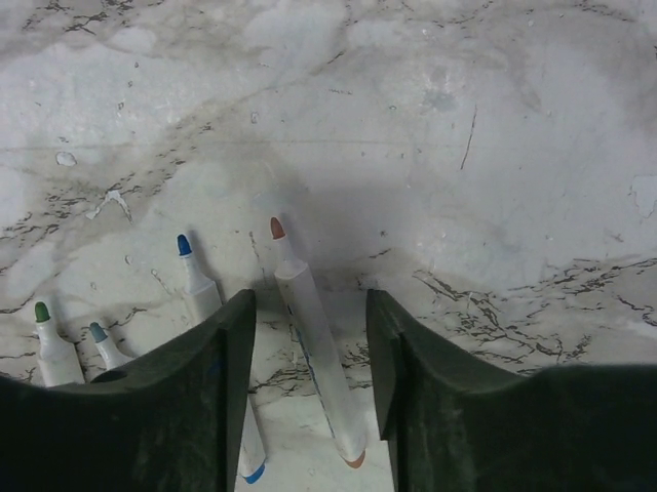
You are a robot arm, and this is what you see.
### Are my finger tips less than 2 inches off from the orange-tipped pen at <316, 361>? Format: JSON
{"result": true}

